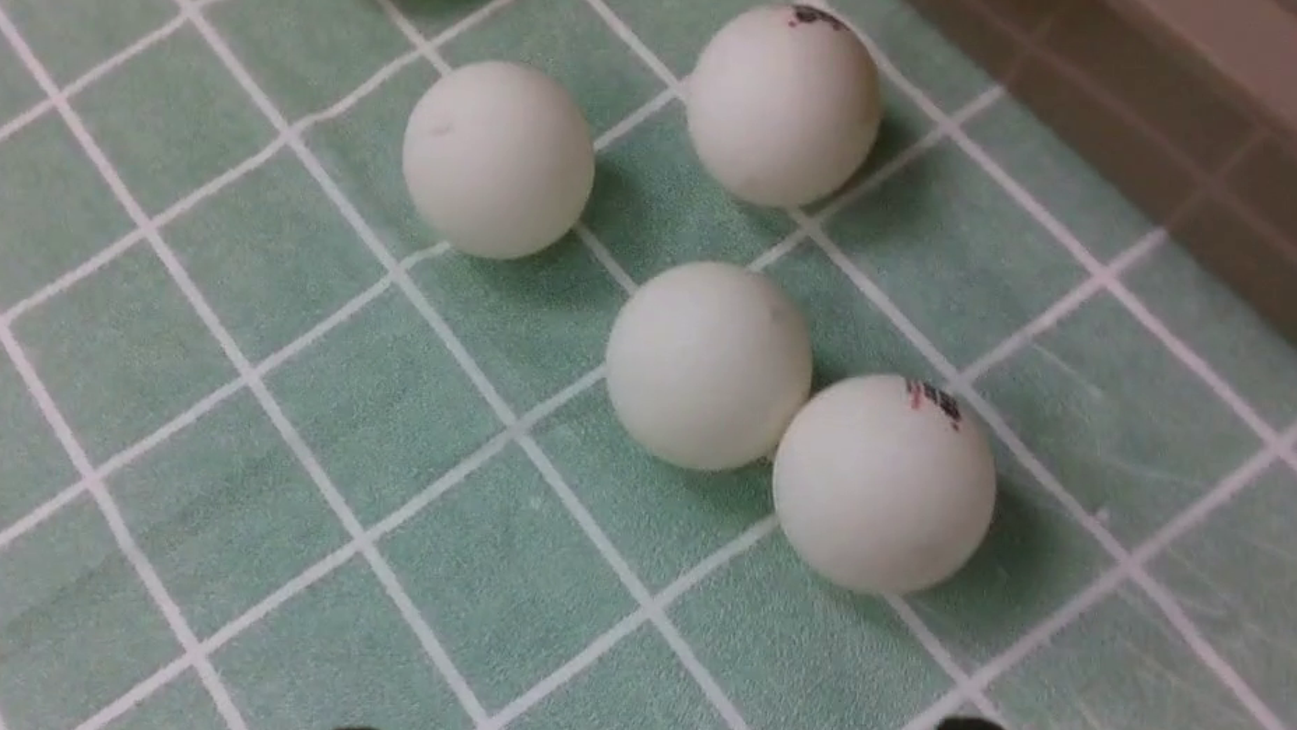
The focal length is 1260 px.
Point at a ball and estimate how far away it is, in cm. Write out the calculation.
Pixel: (707, 346)
Endpoints: (708, 262), (708, 470)
Apparent size = 470 - 262 = 208 px
Actual size: about 4.0 cm
Depth = focal length * actual size / apparent size = 1260 * 4.0 / 208 = 24.2 cm
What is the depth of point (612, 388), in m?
0.24
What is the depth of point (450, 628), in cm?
25.1
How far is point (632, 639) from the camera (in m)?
0.25
